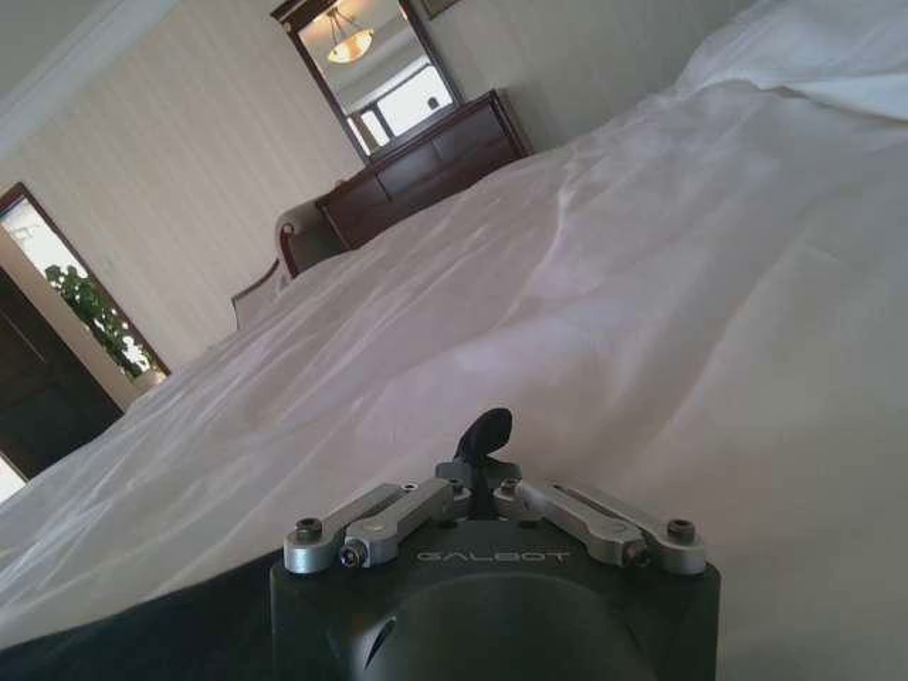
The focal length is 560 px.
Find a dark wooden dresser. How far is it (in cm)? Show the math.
Position in the image: (474, 141)
Opposite edges: (329, 222), (511, 120)
Apparent span = √((511 − 329)² + (222 − 120)²) = 209 px
True span ≈ 110.9 cm
Distance = focal length × true span / apparent span = 560 × 110.9 / 209 = 297.1 cm
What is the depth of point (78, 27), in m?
3.157
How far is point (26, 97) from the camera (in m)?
3.413
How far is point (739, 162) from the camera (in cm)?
39.1
